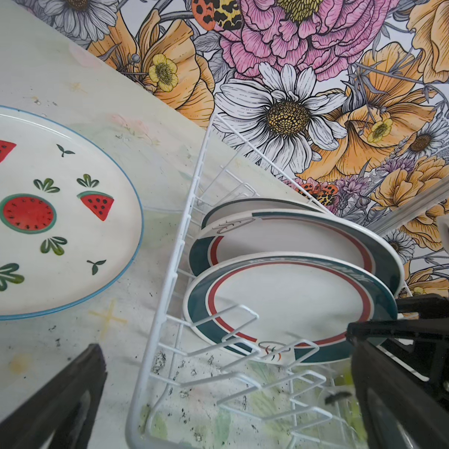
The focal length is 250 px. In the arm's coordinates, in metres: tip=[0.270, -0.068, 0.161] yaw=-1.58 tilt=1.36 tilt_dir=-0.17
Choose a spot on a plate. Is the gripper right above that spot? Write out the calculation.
Plate: at (12, 220)
Going straight down, the gripper lands at: (92, 437)
Error right in the image: about -0.116 m
Error up in the image: about 0.122 m
Image right, in the arm's axes = (cos(yaw), sin(yaw)) = (cos(-1.58), sin(-1.58)) = (-0.009, -1.000)
Image up, in the arm's axes = (-sin(yaw), cos(yaw)) = (1.000, -0.009)
Move = error right * image right + error up * image up = -0.116 * (-0.009, -1.000) + 0.122 * (1.000, -0.009) = (0.123, 0.115) m
New position = tip + move = (0.270, -0.068) + (0.123, 0.115) = (0.393, 0.047) m
Distance to move = sqrt(0.123^2 + 0.115^2) = 0.168 m
Lined up (within 0.02 m)? 0.168 >= 0.02, so no
